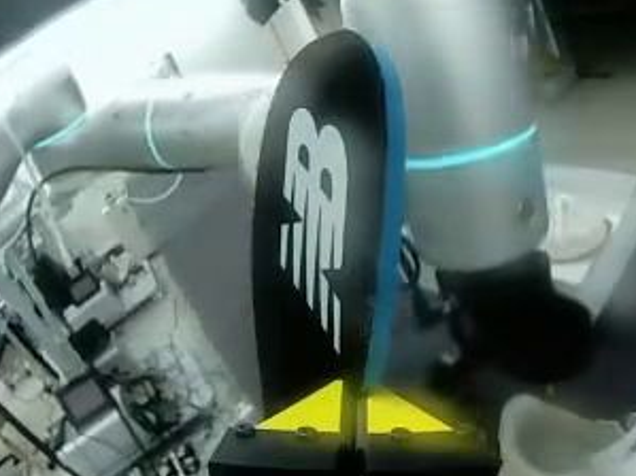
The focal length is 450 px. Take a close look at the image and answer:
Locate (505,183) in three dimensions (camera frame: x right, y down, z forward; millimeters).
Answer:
(103, -30, 234)

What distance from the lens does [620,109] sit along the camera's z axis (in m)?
2.504

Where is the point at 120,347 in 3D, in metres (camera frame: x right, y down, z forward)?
(-1.131, 0.623, 2.337)

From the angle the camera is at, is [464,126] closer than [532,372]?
Yes

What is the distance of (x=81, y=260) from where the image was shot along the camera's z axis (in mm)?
3536

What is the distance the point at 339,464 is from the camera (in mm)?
76

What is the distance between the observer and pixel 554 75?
10.197ft

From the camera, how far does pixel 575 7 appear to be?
154.61 inches

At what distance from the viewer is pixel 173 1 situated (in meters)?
4.103

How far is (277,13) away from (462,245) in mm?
4928

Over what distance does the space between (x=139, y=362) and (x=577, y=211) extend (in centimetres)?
250.6

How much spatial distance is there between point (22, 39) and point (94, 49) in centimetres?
83.6

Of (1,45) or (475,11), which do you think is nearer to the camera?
(475,11)

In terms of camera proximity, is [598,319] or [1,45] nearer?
[598,319]

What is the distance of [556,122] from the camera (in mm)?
2788

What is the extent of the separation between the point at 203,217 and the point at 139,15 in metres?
3.426

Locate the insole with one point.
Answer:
(326, 239)

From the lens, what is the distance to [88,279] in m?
3.162
